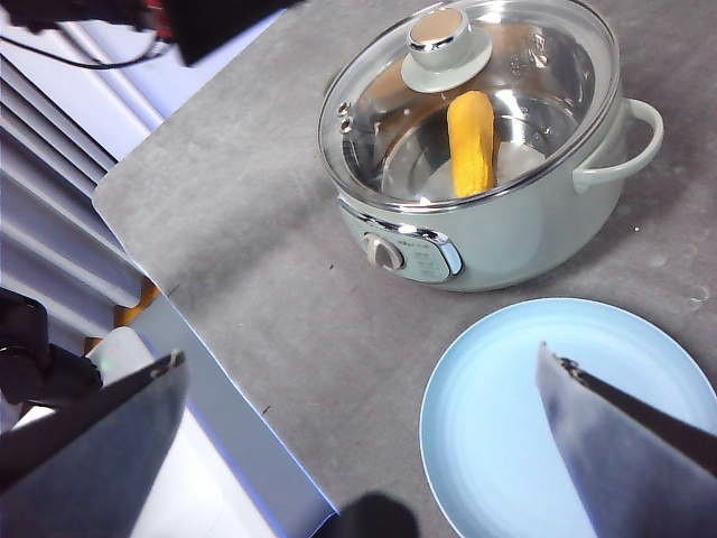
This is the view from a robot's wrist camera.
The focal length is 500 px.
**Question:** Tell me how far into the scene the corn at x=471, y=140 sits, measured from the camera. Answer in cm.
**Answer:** 44.4

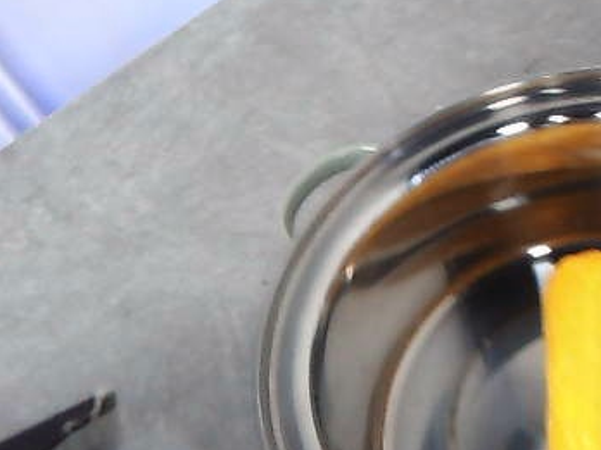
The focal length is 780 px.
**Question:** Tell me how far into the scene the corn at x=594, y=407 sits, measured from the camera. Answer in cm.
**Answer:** 28.3

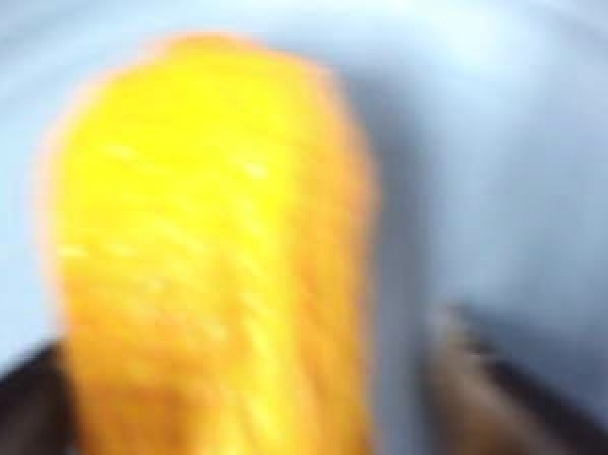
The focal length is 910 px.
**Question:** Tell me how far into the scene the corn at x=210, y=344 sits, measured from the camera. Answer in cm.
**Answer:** 10.5

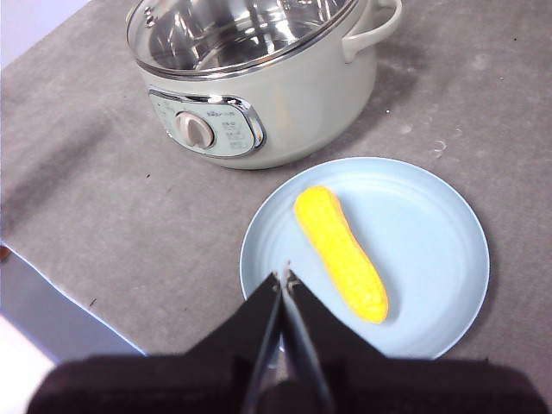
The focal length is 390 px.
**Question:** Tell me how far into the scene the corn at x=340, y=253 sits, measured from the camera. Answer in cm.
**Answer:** 32.2

